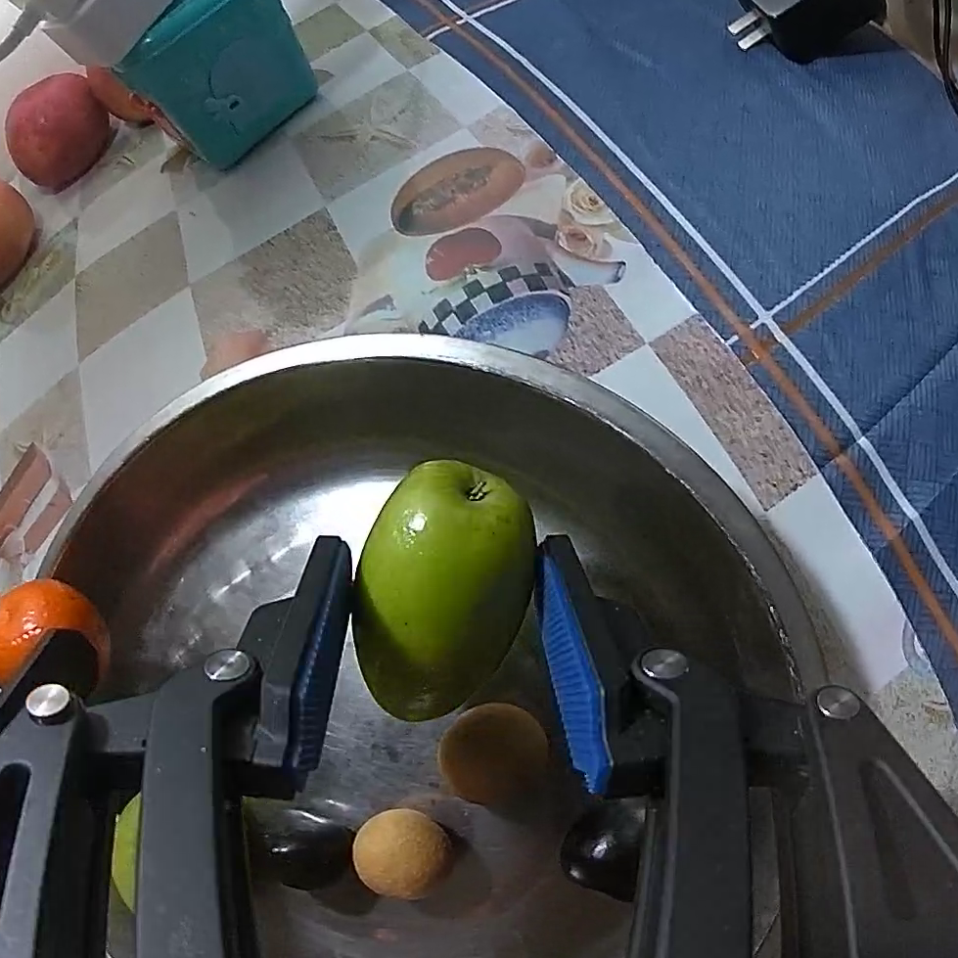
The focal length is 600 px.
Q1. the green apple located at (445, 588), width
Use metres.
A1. 0.034 m

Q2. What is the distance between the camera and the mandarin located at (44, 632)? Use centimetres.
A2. 12.7 cm

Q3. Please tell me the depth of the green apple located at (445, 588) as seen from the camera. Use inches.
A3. 4.1 in

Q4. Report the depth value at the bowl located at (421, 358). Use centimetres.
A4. 15.6 cm

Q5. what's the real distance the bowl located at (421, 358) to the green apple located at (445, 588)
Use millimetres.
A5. 69 mm

